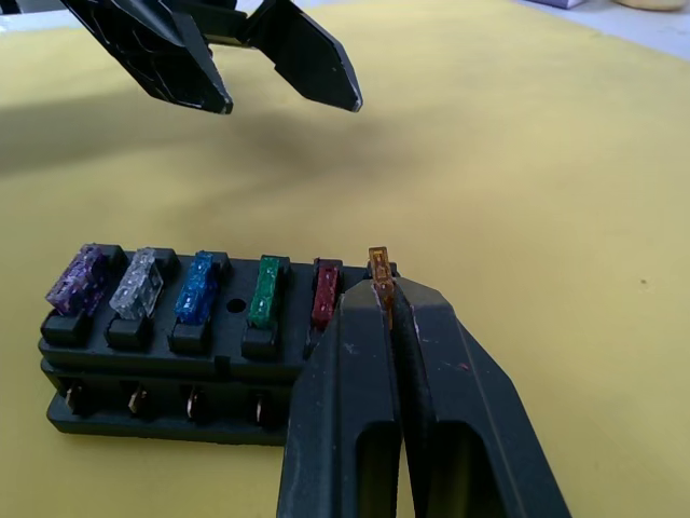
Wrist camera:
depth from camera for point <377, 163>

210 mm

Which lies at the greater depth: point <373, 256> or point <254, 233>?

point <254, 233>

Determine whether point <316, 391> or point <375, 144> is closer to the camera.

point <316, 391>

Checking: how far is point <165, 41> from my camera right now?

131 mm

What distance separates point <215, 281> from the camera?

125 mm

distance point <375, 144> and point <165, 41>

117 mm

